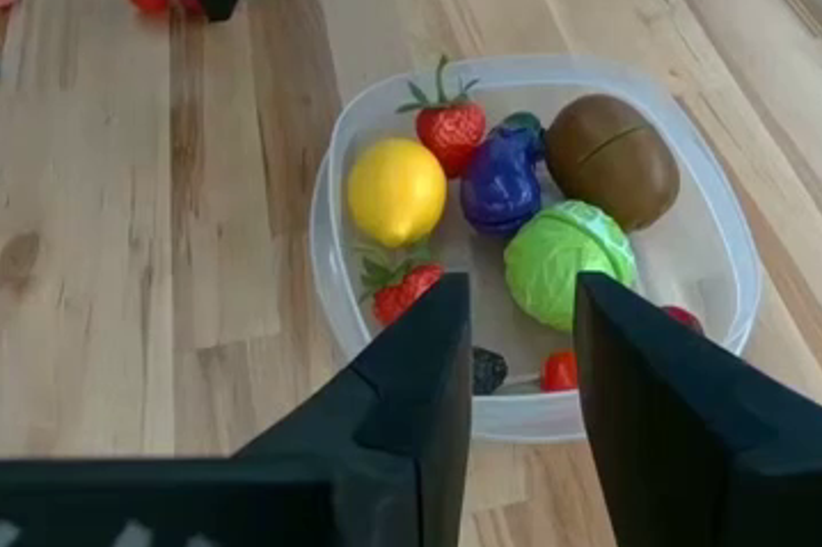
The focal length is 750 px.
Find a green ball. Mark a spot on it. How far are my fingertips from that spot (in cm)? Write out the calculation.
Where the fingertips would meet: pixel (532, 305), depth ~ 10.9 cm
Green ball: pixel (568, 243), depth ~ 29.5 cm
Ahead = object depth - fingertip depth = 29.5 - 10.9 = 18.6 cm
Right of the fingertips ~ 3.3 cm
Down from the fingertips ~ 0.7 cm
Total distance = sqrt(ahead**2 + right**2 + down**2) = sqrt(18.6**2 + 3.3**2 + 0.7**2) = 18.9 cm
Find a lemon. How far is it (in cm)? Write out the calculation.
Pixel: (394, 177)
Edges: (396, 140), (396, 246)
Span in pixels = 246 - 140 = 106 px
Physical span ~ 4.5 cm
Depth = focal length * physical span / span in pixels = 750 * 4.5 / 106 = 31.8 cm
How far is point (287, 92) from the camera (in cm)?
39.9
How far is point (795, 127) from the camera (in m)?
0.410
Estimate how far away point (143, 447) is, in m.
0.279
